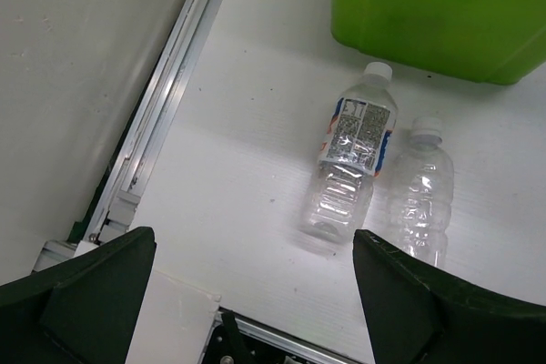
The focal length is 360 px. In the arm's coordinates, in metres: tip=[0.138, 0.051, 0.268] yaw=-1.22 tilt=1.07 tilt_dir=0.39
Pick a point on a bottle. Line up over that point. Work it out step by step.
Bottle: pixel (338, 197)
Going straight down, the gripper lands at: (281, 253)
Gap right in the image ≈ 0.060 m
Gap up in the image ≈ 0.053 m
Image right, in the arm's axes = (cos(yaw), sin(yaw)) = (cos(-1.22), sin(-1.22)) = (0.344, -0.939)
Image up, in the arm's axes = (-sin(yaw), cos(yaw)) = (0.939, 0.344)
Move = gap right × image right + gap up × image up = 0.060 × (0.344, -0.939) + 0.053 × (0.939, 0.344) = (0.070, -0.038) m
New position = tip + move = (0.138, 0.051) + (0.070, -0.038) = (0.208, 0.013) m
Distance to move = √(0.070² + (-0.038)²) = 0.080 m
Lined up before the move (within 0.02 m)? 0.080 ≥ 0.02, so no
